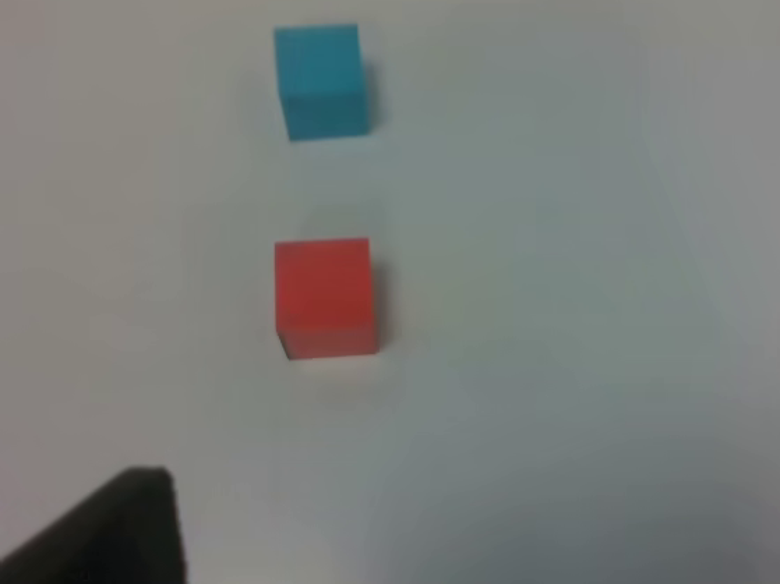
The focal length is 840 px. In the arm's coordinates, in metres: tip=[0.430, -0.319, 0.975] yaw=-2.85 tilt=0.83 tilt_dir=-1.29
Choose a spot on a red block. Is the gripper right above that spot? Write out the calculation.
Red block: at (325, 297)
Going straight down, the gripper lands: below the picture
Gap right in the picture ≈ -0.049 m
Gap up in the picture ≈ 0.120 m
Picture right, in the arm's axes = (cos(yaw), sin(yaw)) = (cos(-2.85), sin(-2.85)) = (-0.958, -0.287)
Picture up, in the arm's axes = (-sin(yaw), cos(yaw)) = (0.287, -0.958)
Move = gap right × picture right + gap up × picture up = -0.049 × (-0.958, -0.287) + 0.120 × (0.287, -0.958) = (0.081, -0.101) m
Target = tip + move = (0.430, -0.319) + (0.081, -0.101) = (0.511, -0.420) m
Length of the move = √(0.081² + (-0.101)²) = 0.129 m
Lined up (within 0.02 m)? 0.129 ≥ 0.02, so no
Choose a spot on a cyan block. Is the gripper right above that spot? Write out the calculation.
Cyan block: at (323, 80)
Going straight down, the gripper lands: below the picture
Gap right in the picture ≈ -0.055 m
Gap up in the picture ≈ 0.230 m
Picture right, in the arm's axes = (cos(yaw), sin(yaw)) = (cos(-2.85), sin(-2.85)) = (-0.958, -0.287)
Picture up, in the arm's axes = (-sin(yaw), cos(yaw)) = (0.287, -0.958)
Move = gap right × picture right + gap up × picture up = -0.055 × (-0.958, -0.287) + 0.230 × (0.287, -0.958) = (0.119, -0.205) m
Target = tip + move = (0.430, -0.319) + (0.119, -0.205) = (0.549, -0.524) m
Length of the move = √(0.119² + (-0.205)²) = 0.237 m
Lined up (within 0.02 m)? 0.237 ≥ 0.02, so no
